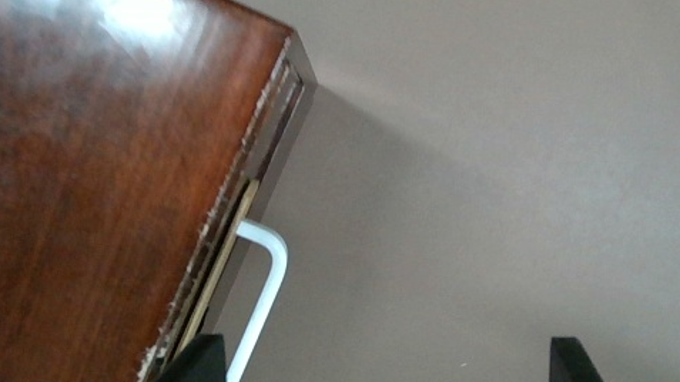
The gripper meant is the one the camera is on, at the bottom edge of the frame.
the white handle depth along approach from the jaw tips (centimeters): 11.3
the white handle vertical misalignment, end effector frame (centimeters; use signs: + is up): 1.6
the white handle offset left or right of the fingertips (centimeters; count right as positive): -7.5
